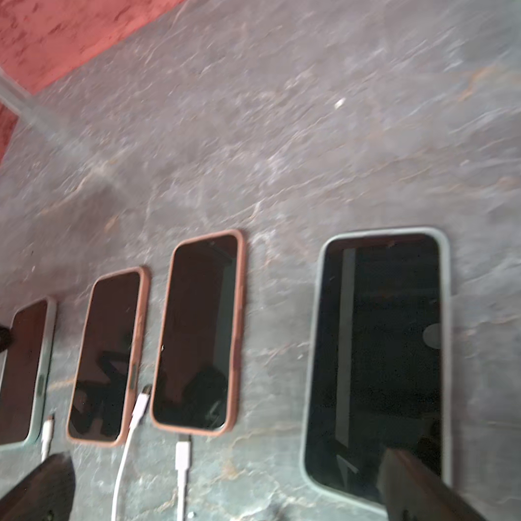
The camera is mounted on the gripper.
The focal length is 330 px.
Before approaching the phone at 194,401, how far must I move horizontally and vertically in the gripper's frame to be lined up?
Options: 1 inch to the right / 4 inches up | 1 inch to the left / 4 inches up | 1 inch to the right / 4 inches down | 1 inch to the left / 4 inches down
1 inch to the left / 4 inches down
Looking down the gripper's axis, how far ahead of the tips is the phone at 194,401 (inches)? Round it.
5 inches.
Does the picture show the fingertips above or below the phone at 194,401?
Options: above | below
below
